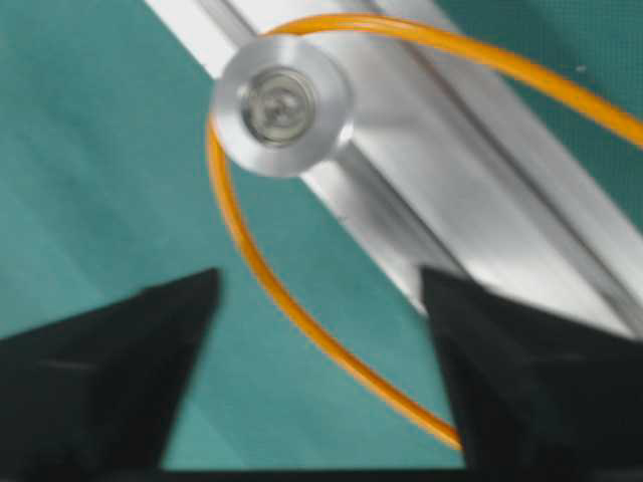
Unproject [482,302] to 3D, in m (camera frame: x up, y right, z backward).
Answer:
(-0.009, 0.030, -0.118)

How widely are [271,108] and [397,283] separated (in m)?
0.066

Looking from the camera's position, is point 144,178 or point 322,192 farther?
point 144,178

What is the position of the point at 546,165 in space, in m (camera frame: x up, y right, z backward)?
(0.023, 0.063, -0.178)

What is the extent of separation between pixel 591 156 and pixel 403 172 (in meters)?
0.060

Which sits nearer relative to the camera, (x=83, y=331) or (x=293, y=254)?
(x=83, y=331)

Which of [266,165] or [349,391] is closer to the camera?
[266,165]

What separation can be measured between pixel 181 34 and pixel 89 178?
7.0cm

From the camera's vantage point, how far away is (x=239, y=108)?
0.493ft

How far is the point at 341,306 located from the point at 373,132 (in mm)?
65

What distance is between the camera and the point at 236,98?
0.150 m

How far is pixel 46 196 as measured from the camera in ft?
0.791

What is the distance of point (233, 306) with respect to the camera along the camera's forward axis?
0.231m

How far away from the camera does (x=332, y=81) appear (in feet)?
0.481

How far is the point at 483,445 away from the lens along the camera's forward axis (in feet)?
0.415

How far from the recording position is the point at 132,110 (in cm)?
22.9

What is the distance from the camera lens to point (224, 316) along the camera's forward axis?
0.763 feet

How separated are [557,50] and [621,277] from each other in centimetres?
7.1

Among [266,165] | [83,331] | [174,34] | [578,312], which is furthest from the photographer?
[174,34]

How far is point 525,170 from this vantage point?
0.587ft

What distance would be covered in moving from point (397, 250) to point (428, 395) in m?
0.060

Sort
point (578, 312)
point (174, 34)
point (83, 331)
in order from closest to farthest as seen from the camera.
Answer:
point (83, 331), point (578, 312), point (174, 34)

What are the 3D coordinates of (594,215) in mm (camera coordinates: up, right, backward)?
(9, 75, -176)
